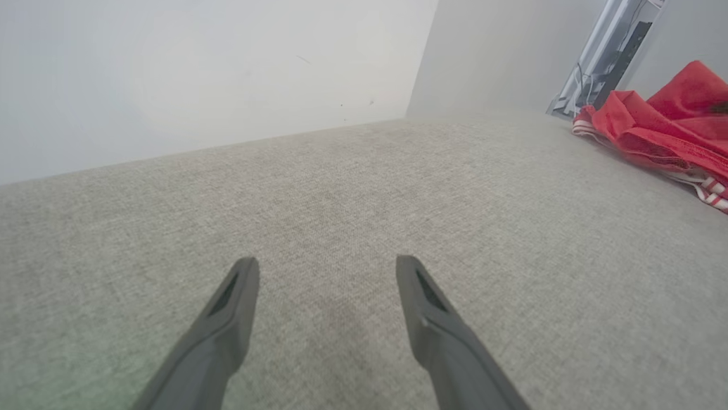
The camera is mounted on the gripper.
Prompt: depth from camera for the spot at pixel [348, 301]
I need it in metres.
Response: 0.122 m

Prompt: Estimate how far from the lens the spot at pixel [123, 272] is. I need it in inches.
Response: 4.5 in

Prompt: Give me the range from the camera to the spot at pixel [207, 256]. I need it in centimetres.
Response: 12.7 cm

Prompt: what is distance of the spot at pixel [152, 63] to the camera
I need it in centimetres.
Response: 29.8 cm

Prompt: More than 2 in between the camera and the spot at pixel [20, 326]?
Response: yes

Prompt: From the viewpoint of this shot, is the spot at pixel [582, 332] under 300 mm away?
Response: yes

